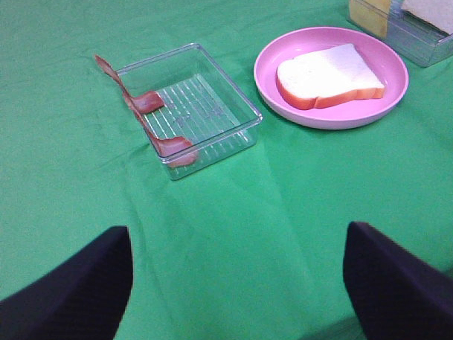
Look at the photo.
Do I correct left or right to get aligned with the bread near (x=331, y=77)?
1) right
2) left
1
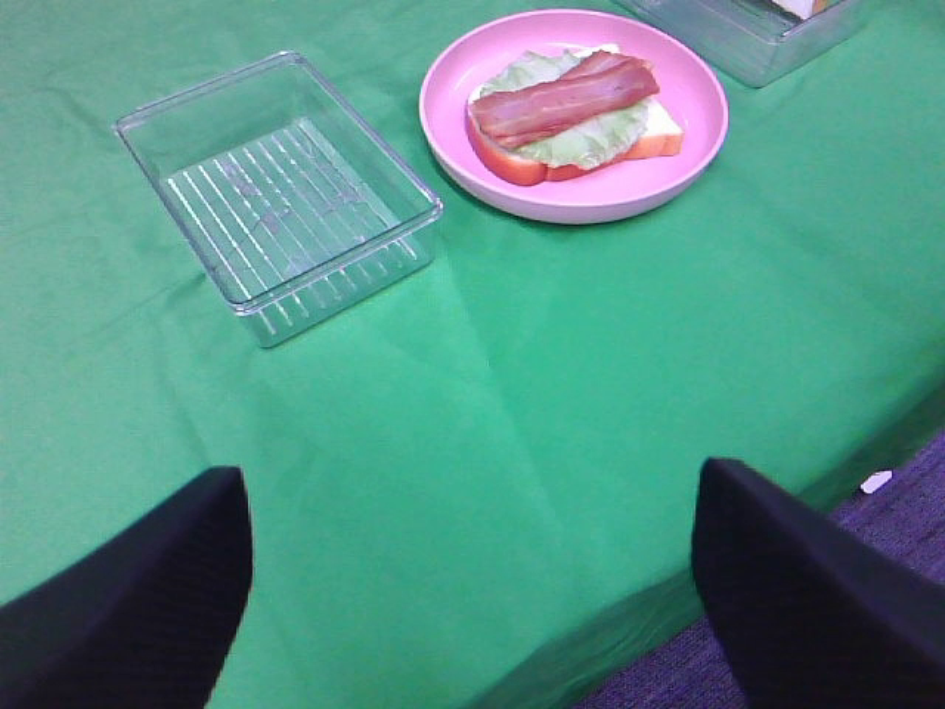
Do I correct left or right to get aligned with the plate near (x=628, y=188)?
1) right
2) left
1
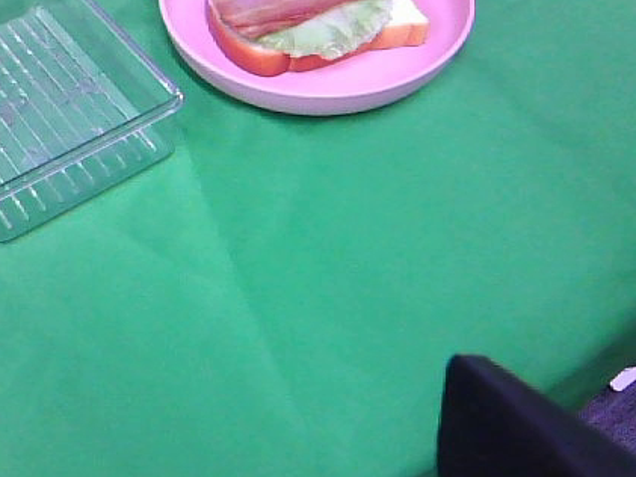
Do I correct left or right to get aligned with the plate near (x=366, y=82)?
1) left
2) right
2
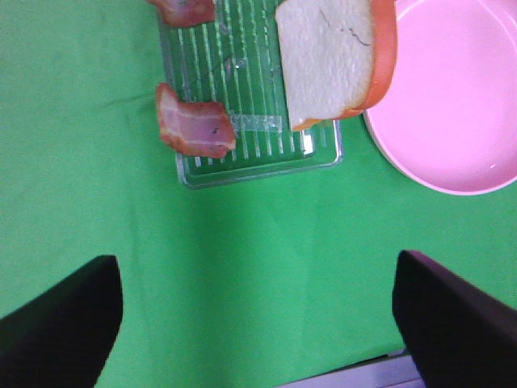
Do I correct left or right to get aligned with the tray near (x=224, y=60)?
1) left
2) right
1
